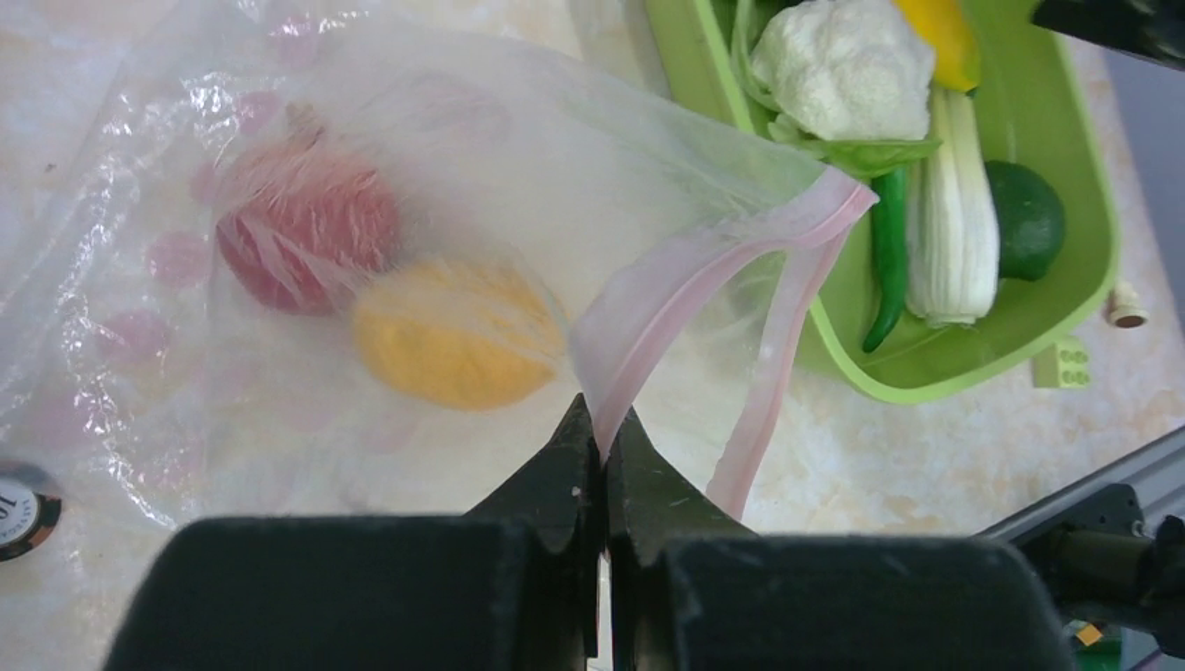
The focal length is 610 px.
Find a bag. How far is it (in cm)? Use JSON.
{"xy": [393, 234], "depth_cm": 31.3}
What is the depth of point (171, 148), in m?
0.28
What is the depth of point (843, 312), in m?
0.41
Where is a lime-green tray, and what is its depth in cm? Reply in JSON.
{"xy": [927, 364], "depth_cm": 37.6}
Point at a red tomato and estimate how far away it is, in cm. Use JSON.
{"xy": [306, 231], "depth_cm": 29.3}
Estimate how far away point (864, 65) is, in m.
0.33
